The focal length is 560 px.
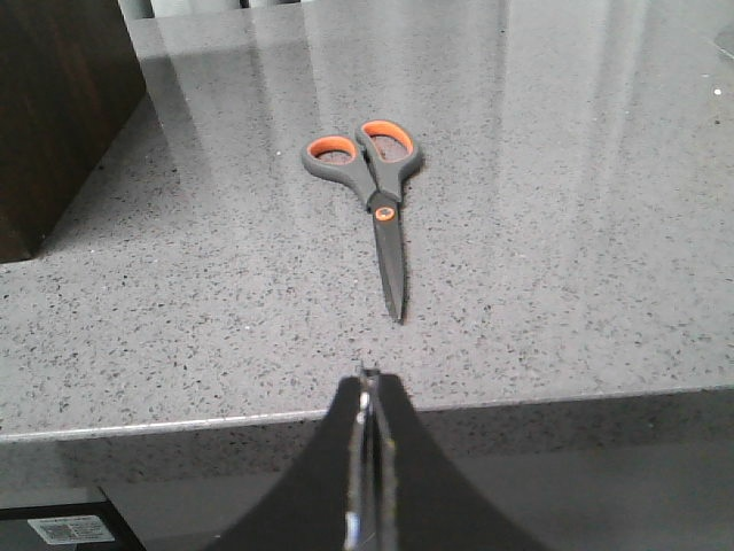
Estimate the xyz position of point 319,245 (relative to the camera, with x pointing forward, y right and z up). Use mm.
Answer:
(322, -30, 11)

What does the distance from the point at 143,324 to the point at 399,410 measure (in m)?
0.221

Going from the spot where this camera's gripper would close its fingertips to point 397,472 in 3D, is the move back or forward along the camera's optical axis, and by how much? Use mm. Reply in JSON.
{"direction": "back", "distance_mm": 40}

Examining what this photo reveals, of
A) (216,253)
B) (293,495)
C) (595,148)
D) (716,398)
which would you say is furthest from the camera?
(595,148)

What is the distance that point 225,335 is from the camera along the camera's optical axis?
27.1 cm

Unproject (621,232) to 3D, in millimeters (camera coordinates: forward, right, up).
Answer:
(305, 135, 17)

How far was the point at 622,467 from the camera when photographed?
255mm

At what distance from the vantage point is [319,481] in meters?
0.076

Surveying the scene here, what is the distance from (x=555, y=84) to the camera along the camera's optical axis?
18.29 inches

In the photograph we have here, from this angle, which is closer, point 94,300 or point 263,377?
point 263,377

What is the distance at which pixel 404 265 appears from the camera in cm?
29.7

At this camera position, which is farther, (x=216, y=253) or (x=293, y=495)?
(x=216, y=253)

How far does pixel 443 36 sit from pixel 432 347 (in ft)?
1.427

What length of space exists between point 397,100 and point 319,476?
42.8cm

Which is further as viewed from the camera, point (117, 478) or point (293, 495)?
point (117, 478)

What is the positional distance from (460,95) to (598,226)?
0.659ft

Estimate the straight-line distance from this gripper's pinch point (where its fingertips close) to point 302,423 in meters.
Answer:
0.124

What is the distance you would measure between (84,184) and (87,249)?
8.4 centimetres

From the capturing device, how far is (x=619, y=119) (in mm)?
405

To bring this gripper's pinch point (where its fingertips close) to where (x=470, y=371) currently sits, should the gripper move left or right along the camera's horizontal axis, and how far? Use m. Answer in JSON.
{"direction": "right", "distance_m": 0.042}

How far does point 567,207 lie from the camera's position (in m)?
0.327

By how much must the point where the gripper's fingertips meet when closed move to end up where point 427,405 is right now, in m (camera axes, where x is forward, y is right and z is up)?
(0.113, 0.022, -0.026)

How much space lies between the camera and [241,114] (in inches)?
18.71

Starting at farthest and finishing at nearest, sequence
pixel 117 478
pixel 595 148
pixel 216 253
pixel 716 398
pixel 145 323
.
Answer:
pixel 595 148 → pixel 216 253 → pixel 145 323 → pixel 117 478 → pixel 716 398

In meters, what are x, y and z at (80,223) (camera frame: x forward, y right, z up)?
(0.359, -0.184, 0.026)

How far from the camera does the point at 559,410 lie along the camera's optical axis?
230mm

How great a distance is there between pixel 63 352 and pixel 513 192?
0.856 ft
